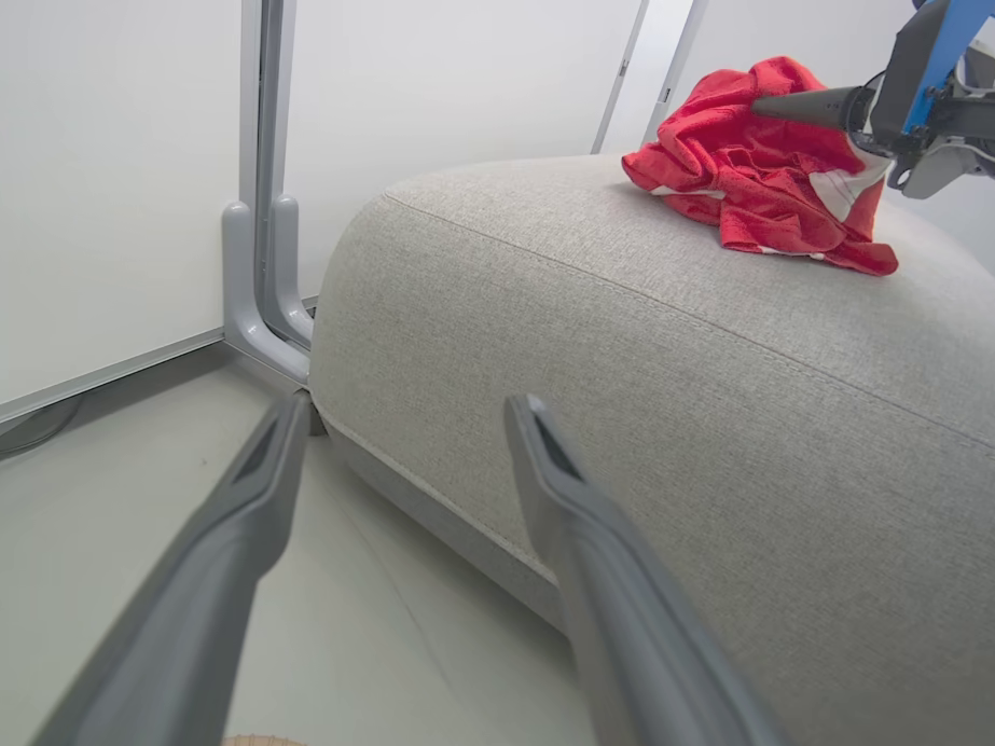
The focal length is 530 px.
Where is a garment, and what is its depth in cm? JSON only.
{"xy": [764, 176], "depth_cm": 35.3}
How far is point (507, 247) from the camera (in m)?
0.370
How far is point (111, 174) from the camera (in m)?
0.495
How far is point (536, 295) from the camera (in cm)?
35.1
